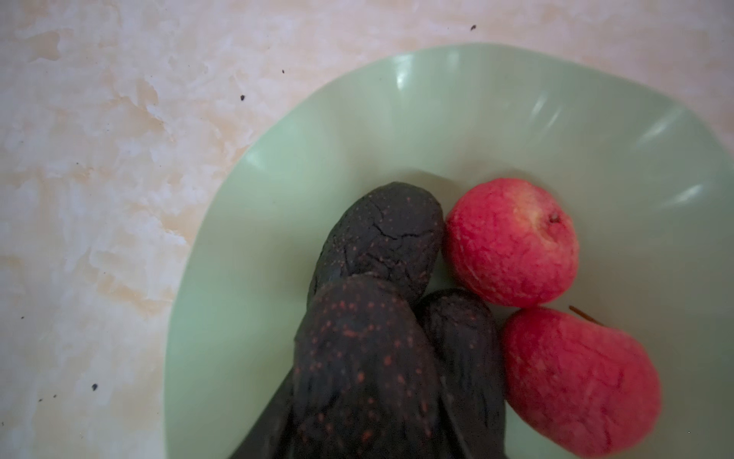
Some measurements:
### If the aim is to nudge the small round red apple-like fruit at (510,244) so it ends up nearer the dark avocado at (383,240), should the gripper contact the small round red apple-like fruit at (510,244) on its right or left side from the camera's perspective?
[1] left
[2] right
[2]

### Scanning the photo from the right edge inward, does the dark avocado at (383,240) show up earlier than the small round red apple-like fruit at (510,244)?
[1] yes
[2] no
[2]

